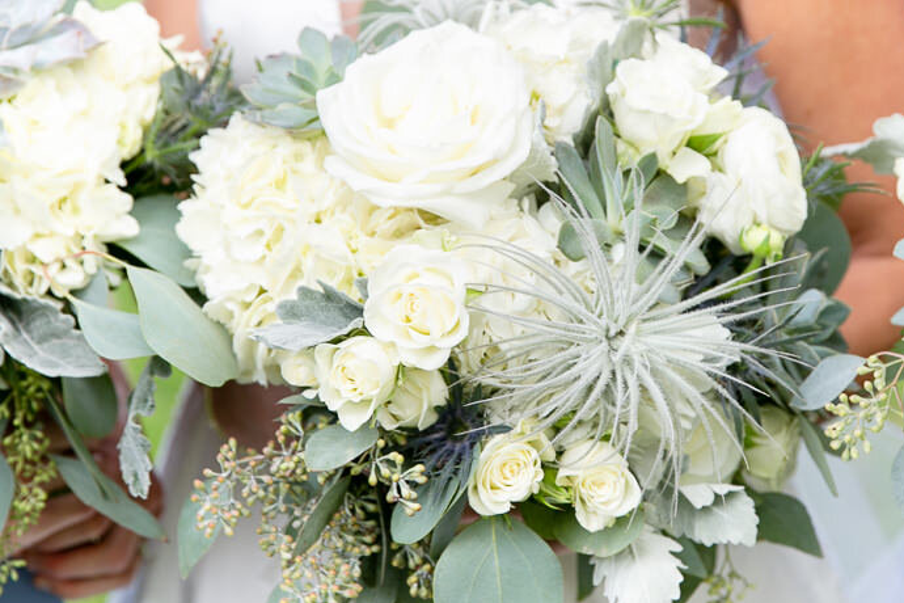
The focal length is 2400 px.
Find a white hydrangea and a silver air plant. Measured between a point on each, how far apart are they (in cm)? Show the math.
White hydrangea: at (275, 228), depth ≈ 117.9 cm
Silver air plant: at (632, 341), depth ≈ 112.1 cm
Gap across the image ≈ 18.0 cm
Depth gap = 117.9 − 112.1 = 5.8 cm
Total distance = √(gap across the image² + depth gap²) = √(18.0² + 5.8²) = 18.9 cm
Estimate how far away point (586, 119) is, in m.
1.193
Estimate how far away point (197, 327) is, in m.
1.195
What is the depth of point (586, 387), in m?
1.130
